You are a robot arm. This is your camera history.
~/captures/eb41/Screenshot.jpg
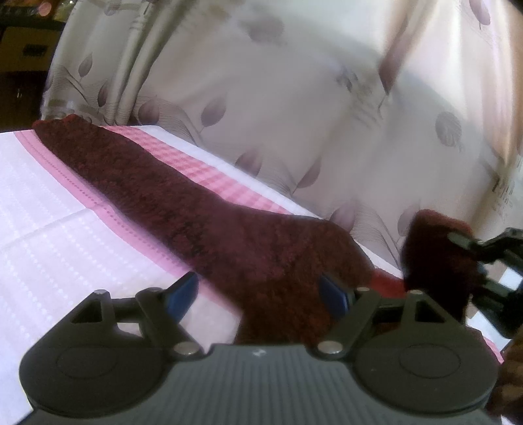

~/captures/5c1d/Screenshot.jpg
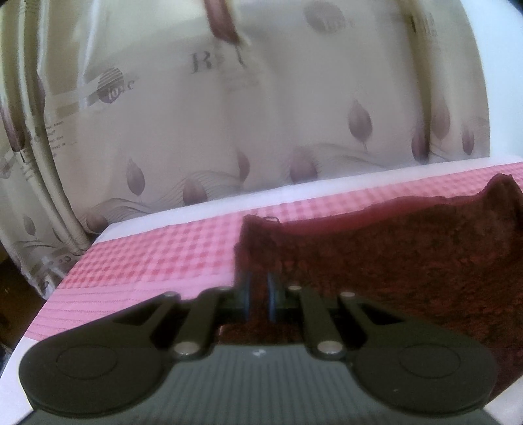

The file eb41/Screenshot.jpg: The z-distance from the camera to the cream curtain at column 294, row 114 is 47 centimetres.
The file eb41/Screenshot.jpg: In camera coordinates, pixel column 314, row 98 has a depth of 45 centimetres.
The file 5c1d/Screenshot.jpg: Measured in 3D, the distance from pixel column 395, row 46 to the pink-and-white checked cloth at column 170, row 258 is 57 centimetres.
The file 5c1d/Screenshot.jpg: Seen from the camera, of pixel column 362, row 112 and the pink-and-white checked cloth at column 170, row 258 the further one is pixel column 362, row 112.
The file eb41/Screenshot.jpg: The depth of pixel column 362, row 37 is 38 centimetres.
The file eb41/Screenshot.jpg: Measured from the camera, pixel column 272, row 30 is 42 centimetres away.
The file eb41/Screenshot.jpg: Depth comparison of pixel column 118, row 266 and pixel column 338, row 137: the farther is pixel column 338, row 137.
